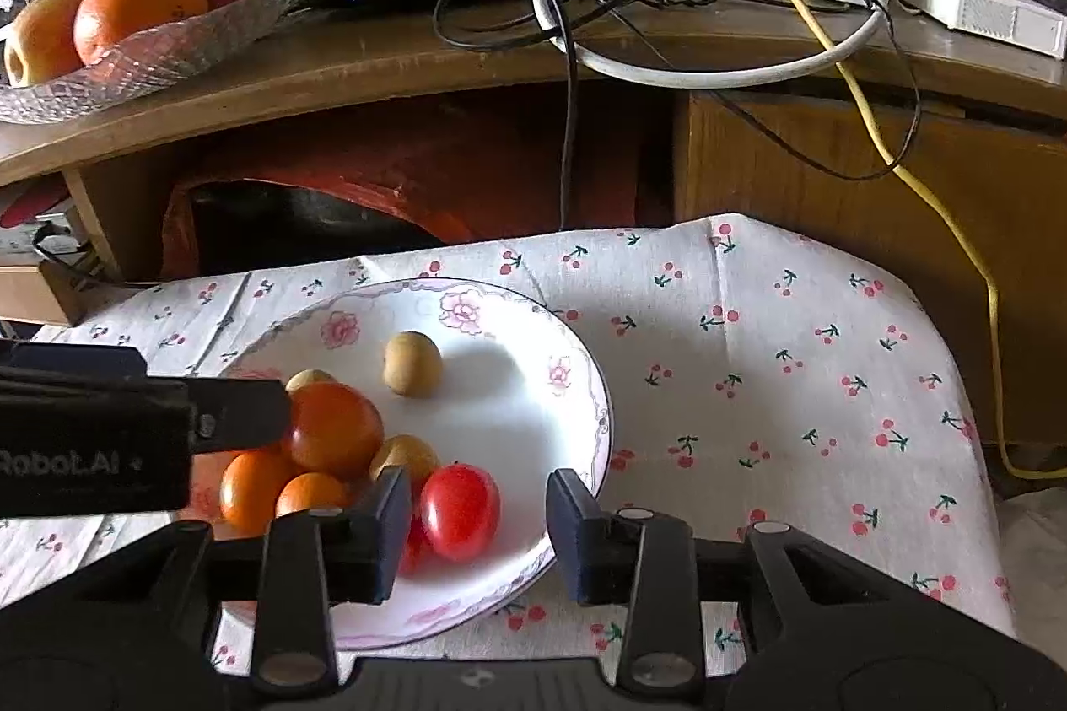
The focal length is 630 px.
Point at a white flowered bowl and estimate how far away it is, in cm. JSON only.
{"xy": [520, 404], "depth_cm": 26.5}
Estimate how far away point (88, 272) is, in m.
0.410
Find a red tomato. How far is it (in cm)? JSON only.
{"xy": [460, 498], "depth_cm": 21.1}
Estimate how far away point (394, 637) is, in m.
0.181
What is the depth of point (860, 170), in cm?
26.4
